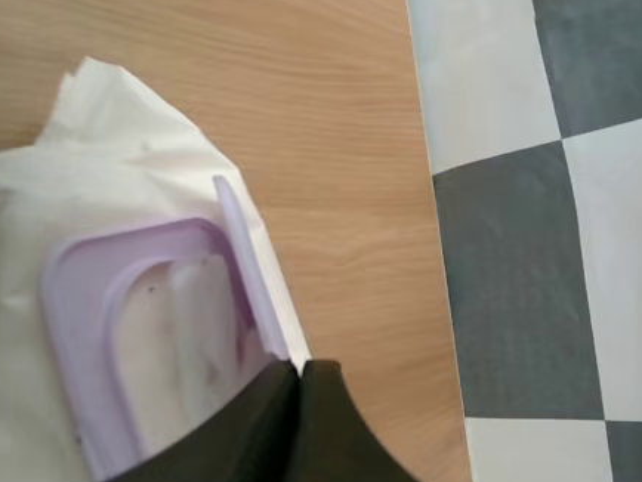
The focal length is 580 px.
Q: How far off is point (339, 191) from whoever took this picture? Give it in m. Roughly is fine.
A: It's 0.32 metres away.
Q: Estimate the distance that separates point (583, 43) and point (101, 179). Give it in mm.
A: It's about 263 millimetres.
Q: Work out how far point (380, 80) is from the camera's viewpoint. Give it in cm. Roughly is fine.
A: Roughly 36 centimetres.
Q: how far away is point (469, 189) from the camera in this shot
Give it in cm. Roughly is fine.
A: The camera is 36 centimetres from point (469, 189).
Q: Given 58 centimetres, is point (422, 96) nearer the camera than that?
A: Yes
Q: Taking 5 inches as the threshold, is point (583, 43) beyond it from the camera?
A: Yes
